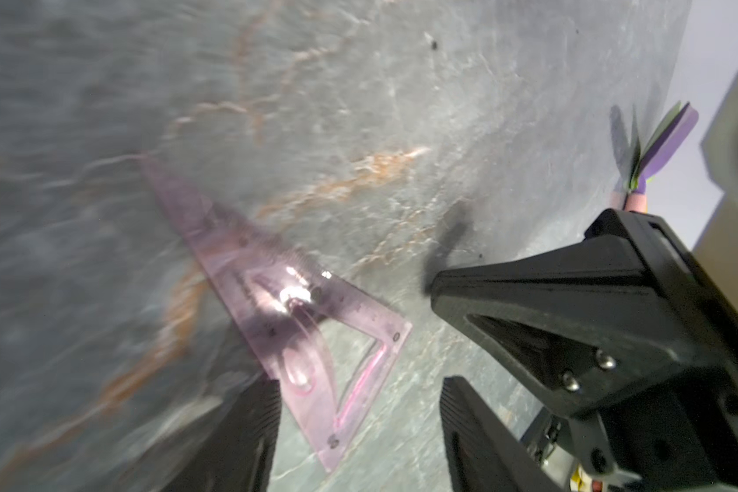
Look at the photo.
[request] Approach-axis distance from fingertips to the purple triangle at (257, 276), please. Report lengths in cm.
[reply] 0.8cm.
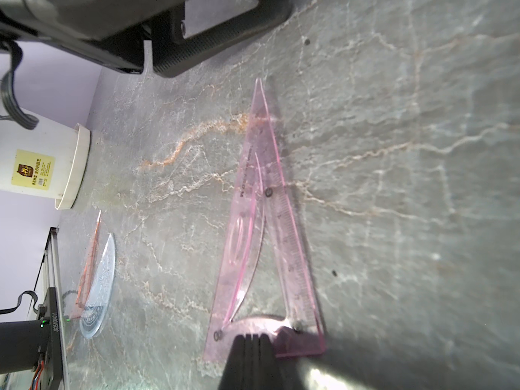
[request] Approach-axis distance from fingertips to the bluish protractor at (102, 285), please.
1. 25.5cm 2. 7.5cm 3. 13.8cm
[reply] 3
